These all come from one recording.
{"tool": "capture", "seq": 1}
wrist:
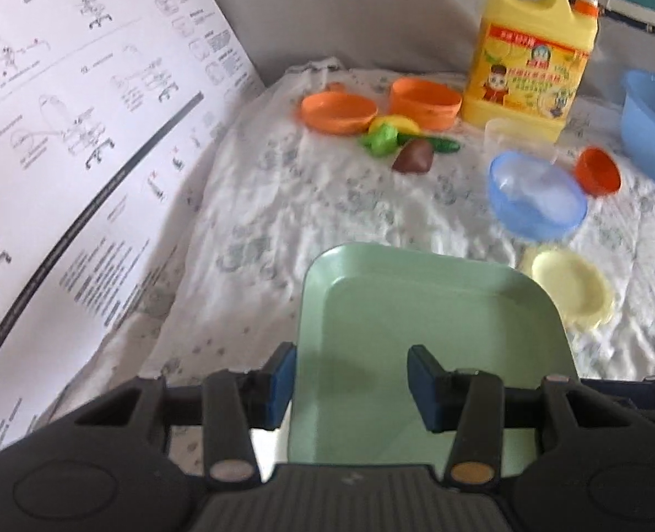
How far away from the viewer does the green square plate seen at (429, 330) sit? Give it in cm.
18.8
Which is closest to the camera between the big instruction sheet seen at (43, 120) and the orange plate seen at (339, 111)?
big instruction sheet
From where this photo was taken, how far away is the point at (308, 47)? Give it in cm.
61.1
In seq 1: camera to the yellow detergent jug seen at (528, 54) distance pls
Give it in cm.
41.1
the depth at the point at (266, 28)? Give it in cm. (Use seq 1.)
60.1
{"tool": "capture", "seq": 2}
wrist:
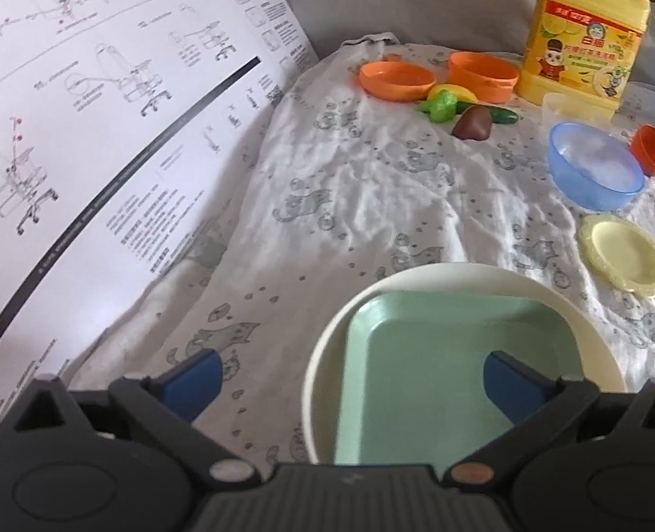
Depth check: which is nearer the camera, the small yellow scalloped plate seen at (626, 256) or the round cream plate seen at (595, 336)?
round cream plate
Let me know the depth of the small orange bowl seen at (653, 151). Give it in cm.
36.8
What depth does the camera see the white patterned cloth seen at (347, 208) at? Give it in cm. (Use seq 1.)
37.8
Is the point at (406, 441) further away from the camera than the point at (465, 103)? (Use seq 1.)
Nope
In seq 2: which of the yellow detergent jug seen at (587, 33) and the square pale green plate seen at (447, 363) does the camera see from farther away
yellow detergent jug
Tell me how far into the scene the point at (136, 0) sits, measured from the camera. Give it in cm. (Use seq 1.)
39.8
